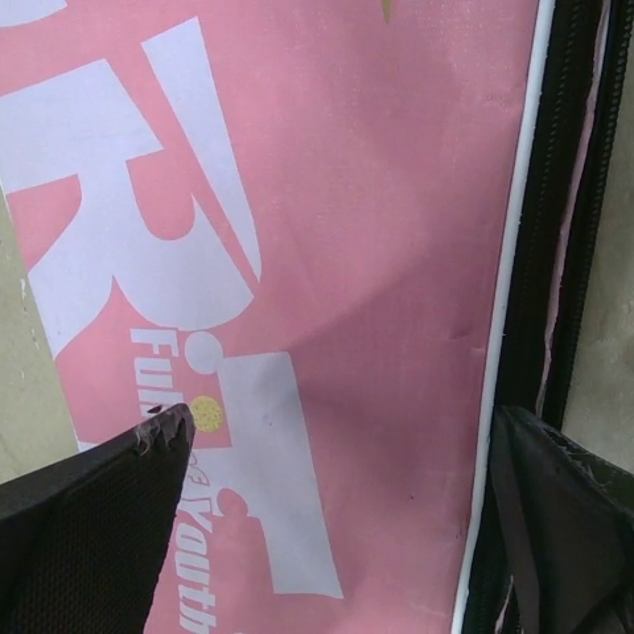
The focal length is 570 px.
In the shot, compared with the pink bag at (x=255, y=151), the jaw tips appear lower.
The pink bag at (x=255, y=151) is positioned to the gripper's left.
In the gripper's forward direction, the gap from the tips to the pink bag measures 1.9 inches.
